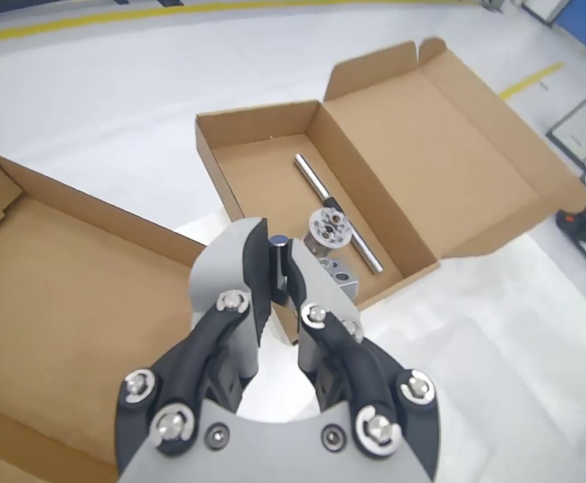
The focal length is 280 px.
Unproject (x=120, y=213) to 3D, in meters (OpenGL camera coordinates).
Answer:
(-0.177, 0.029, -0.268)

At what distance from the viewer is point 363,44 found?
185.9 cm

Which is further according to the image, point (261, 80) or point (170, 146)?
point (261, 80)

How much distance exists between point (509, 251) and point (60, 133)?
1312 millimetres

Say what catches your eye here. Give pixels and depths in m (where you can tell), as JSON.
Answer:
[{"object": "small dark metal pin", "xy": [278, 261], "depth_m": 0.128}, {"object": "silver block", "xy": [342, 280]}, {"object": "shiny steel rod", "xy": [363, 248], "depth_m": 0.411}]

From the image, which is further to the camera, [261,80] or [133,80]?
[261,80]

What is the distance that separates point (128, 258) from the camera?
30.6 centimetres

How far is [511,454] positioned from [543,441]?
66 millimetres

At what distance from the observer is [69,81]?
0.983 metres

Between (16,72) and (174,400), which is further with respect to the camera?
(16,72)

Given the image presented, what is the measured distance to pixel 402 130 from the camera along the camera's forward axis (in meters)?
0.456

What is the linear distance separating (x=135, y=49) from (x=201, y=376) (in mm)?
1618

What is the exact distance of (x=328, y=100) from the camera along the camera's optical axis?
0.470 metres

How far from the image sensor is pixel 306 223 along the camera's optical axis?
41.6cm

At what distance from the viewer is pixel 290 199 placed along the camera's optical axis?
0.428 m

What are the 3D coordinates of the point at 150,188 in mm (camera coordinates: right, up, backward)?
(-482, 180, -898)

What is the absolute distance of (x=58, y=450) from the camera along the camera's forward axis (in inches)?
8.02

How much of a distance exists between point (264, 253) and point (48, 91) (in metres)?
1.352
